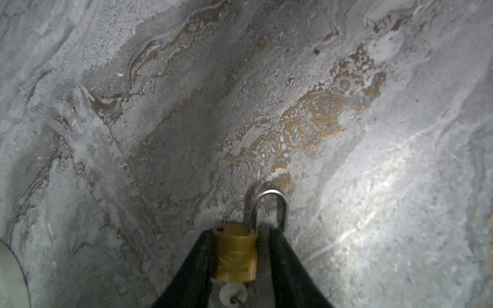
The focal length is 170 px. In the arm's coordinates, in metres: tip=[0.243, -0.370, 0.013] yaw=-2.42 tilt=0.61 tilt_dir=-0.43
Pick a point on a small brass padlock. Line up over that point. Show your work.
Small brass padlock: pixel (236, 256)
Where the gripper would land: (241, 243)
Offset right in the picture ≈ -0.002 m
Offset up in the picture ≈ -0.004 m
Picture right, in the arm's axes = (cos(yaw), sin(yaw)) = (cos(-2.42), sin(-2.42)) = (-0.751, -0.661)
Picture up, in the arm's axes = (-sin(yaw), cos(yaw)) = (0.661, -0.751)
Move = offset right × picture right + offset up × picture up = -0.002 × (-0.751, -0.661) + (-0.004) × (0.661, -0.751) = (-0.001, 0.004) m
Goal = tip + move = (0.243, -0.370) + (-0.001, 0.004) = (0.242, -0.366) m
Distance to move = √((-0.001)² + 0.004²) = 0.004 m
Already lined up (within 0.02 m)? 0.004 < 0.02, so yes
